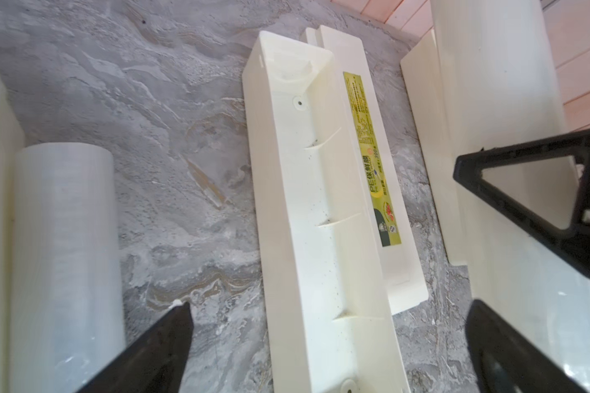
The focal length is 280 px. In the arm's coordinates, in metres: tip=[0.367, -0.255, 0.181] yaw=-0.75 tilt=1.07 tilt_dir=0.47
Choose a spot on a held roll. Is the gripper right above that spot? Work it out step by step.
Held roll: pixel (492, 94)
Going straight down, the gripper lands at: (214, 317)
Error right in the picture: about 0.109 m
Error up in the picture: about 0.118 m
Picture right, in the arm's axes = (cos(yaw), sin(yaw)) = (cos(-0.75), sin(-0.75)) = (0.732, -0.682)
Picture up, in the arm's axes = (-sin(yaw), cos(yaw)) = (0.682, 0.732)
Move = error right * picture right + error up * picture up = 0.109 * (0.732, -0.682) + 0.118 * (0.682, 0.732) = (0.160, 0.012) m
Goal = tip + move = (0.367, -0.255) + (0.160, 0.012) = (0.527, -0.243) m
Length of the move = sqrt(0.160^2 + 0.012^2) = 0.160 m
Lined up (within 0.02 m)? 0.160 >= 0.02, so no
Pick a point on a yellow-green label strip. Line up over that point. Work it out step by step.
Yellow-green label strip: pixel (369, 159)
Going straight down, the gripper lands at: (214, 317)
Error right in the picture: about 0.135 m
Error up in the picture: about 0.149 m
Picture right, in the arm's axes = (cos(yaw), sin(yaw)) = (cos(-0.75), sin(-0.75)) = (0.732, -0.682)
Picture up, in the arm's axes = (-sin(yaw), cos(yaw)) = (0.682, 0.732)
Move = error right * picture right + error up * picture up = 0.135 * (0.732, -0.682) + 0.149 * (0.682, 0.732) = (0.200, 0.017) m
Goal = tip + move = (0.367, -0.255) + (0.200, 0.017) = (0.567, -0.238) m
Length of the move = sqrt(0.200^2 + 0.017^2) = 0.201 m
Lined up before the move (within 0.02 m)? 0.201 >= 0.02, so no
